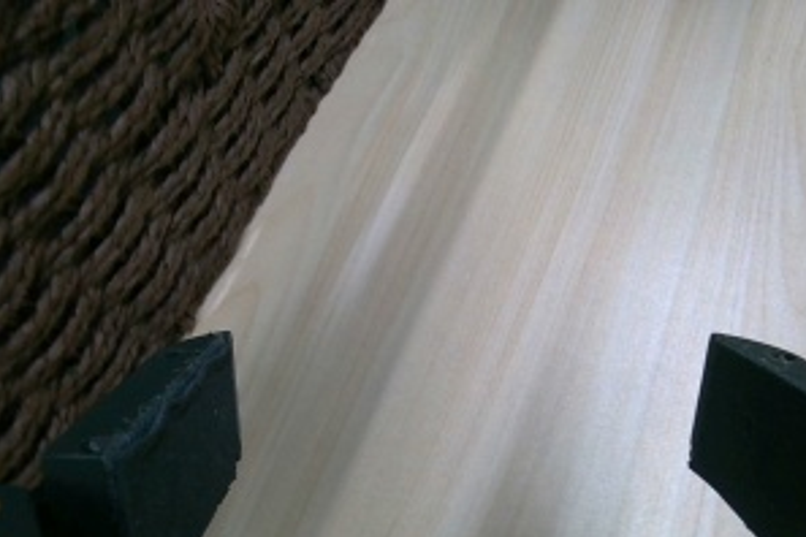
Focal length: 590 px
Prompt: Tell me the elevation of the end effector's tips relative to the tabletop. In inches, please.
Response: 2.6

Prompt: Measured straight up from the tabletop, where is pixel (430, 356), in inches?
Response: 0.0

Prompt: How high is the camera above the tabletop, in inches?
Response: 6.8

